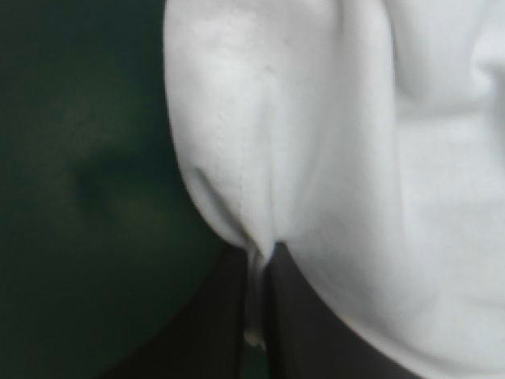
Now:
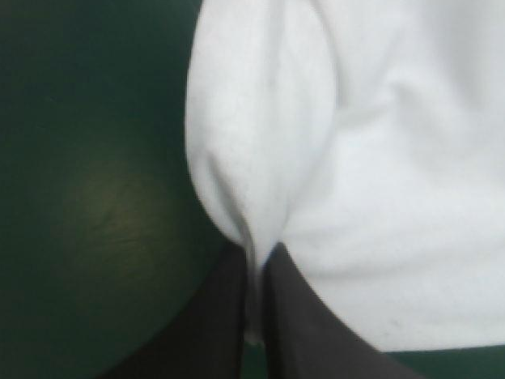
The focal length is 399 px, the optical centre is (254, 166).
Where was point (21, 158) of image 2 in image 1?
out of view
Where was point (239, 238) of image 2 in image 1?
moved
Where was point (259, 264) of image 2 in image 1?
moved
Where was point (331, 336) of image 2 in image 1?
on the gripper
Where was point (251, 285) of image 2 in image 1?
on the gripper
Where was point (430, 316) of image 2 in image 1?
out of view
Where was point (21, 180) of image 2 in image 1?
out of view
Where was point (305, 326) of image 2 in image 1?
on the gripper
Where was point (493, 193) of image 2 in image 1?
out of view
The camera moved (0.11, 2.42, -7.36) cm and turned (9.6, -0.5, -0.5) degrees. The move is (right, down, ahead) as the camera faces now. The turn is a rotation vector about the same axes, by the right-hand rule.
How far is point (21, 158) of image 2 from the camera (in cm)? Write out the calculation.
Match in image 1: out of view, so can't triangulate
Depth by eye ≈ 17.8 cm
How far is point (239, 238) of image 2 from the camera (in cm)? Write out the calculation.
Match in image 1: it moved, so can't triangulate
Depth by eye ≈ 12.0 cm
